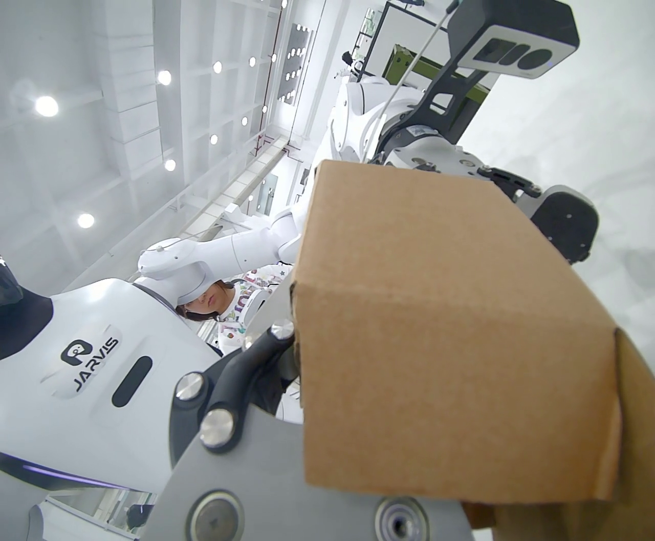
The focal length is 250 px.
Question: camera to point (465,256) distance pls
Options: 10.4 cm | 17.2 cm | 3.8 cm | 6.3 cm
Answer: 6.3 cm

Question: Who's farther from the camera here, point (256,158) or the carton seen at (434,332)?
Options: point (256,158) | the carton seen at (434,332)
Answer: point (256,158)

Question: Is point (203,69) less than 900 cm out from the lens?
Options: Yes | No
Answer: Yes

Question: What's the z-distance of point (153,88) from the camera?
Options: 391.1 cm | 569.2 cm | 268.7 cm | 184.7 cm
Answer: 391.1 cm

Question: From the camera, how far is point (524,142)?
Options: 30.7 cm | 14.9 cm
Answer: 30.7 cm

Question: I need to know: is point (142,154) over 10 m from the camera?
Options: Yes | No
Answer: No

